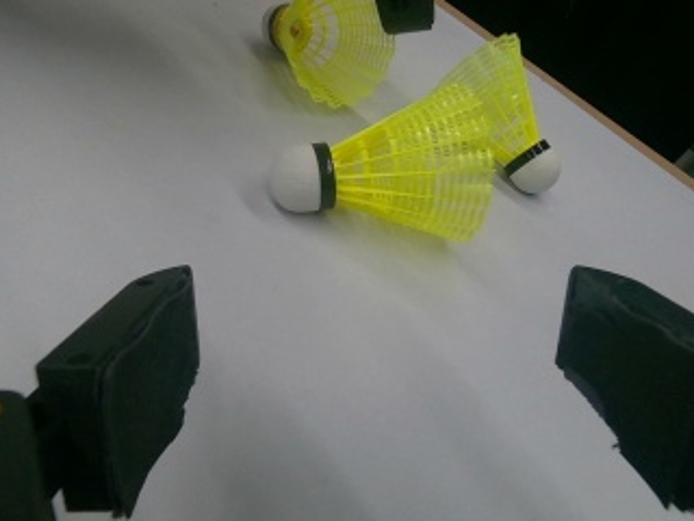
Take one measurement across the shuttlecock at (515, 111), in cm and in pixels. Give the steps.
Physical size ≈ 7.9 cm
Opposite edges: (473, 52), (558, 173)
Apparent size = √((558 − 473)² + (173 − 52)²) = 148 px
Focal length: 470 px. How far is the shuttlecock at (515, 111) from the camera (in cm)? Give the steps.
Depth = focal length × physical size ÷ apparent size = 470 × 7.9 ÷ 148 = 25.1 cm
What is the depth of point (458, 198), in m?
0.178
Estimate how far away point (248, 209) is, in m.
0.188
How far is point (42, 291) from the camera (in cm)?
13.7
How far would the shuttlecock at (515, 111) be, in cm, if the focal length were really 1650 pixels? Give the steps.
Depth = focal length × physical size ÷ apparent size = 1650 × 7.9 ÷ 148 = 88.1 cm
